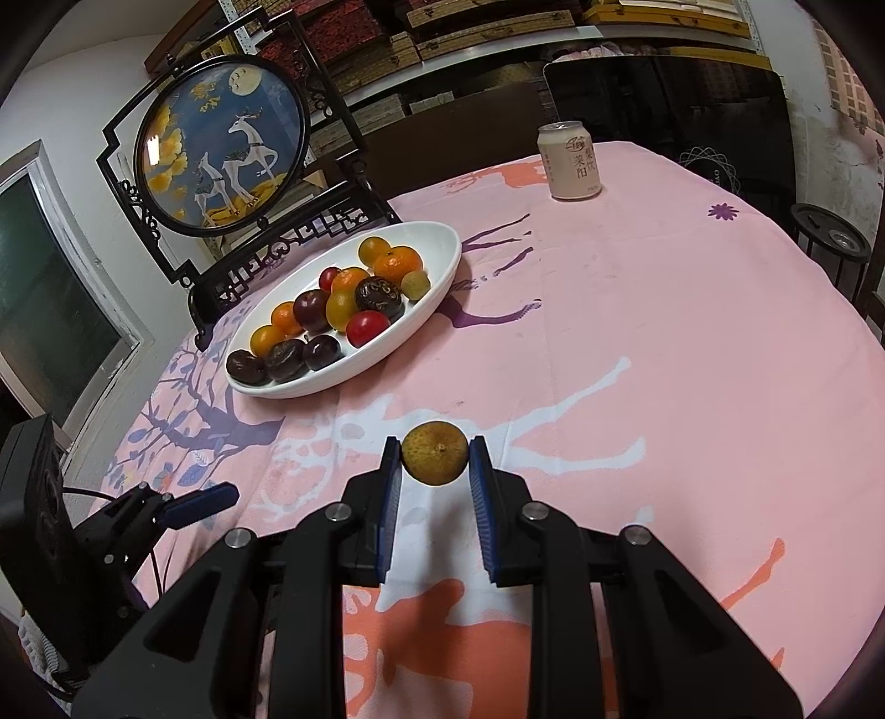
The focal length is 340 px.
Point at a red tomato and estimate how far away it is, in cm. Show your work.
Pixel: (366, 323)
Opposite edges: (347, 338), (382, 313)
Size in pixels = √((382 − 347)² + (338 − 313)²) = 43 px
Actual size ≈ 3.2 cm
Depth = focal length × actual size ÷ size in pixels = 340 × 3.2 ÷ 43 = 25.3 cm
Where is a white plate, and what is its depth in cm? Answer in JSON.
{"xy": [437, 243], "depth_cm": 32.1}
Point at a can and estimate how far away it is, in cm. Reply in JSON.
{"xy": [563, 143], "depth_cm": 29.7}
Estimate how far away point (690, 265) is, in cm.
19.6
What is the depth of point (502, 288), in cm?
26.6
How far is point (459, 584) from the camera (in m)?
0.12
